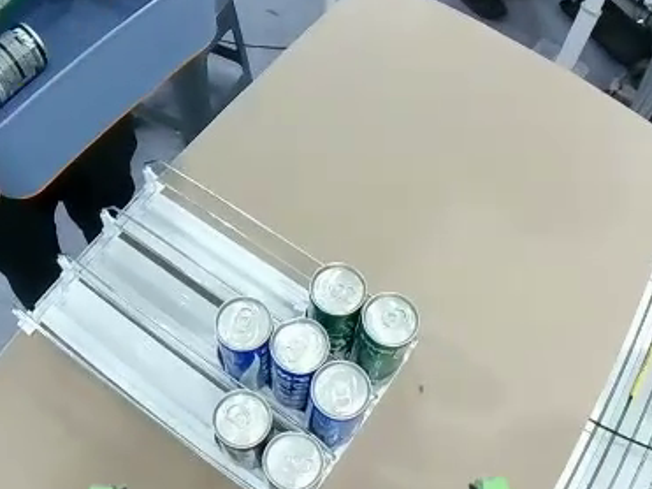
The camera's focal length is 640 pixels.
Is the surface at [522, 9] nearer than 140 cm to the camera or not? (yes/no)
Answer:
no
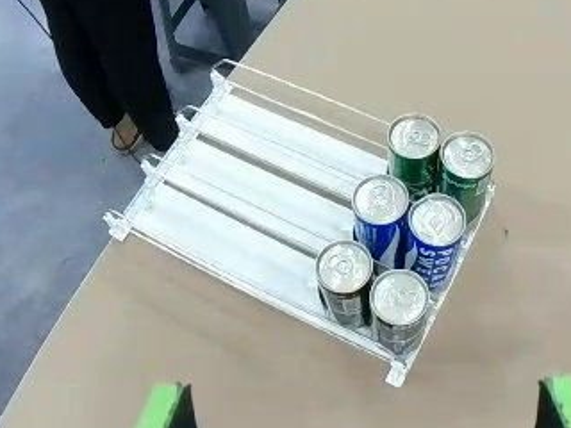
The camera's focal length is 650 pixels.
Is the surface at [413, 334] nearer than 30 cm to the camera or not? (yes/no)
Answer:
no
